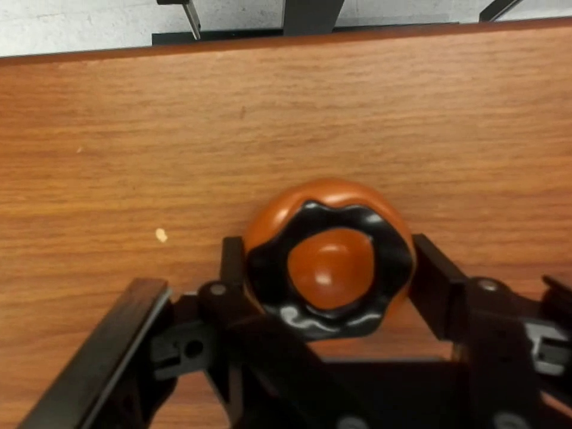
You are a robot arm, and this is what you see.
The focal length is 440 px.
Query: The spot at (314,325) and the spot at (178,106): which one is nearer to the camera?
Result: The closer one is the spot at (314,325).
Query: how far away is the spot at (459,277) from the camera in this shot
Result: Estimated at 5.4 in.
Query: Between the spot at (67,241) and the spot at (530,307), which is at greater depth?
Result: The spot at (67,241), I'd say.
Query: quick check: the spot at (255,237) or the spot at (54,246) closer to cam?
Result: Closer: the spot at (255,237)
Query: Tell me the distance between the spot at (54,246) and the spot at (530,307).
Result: approx 6.9 in
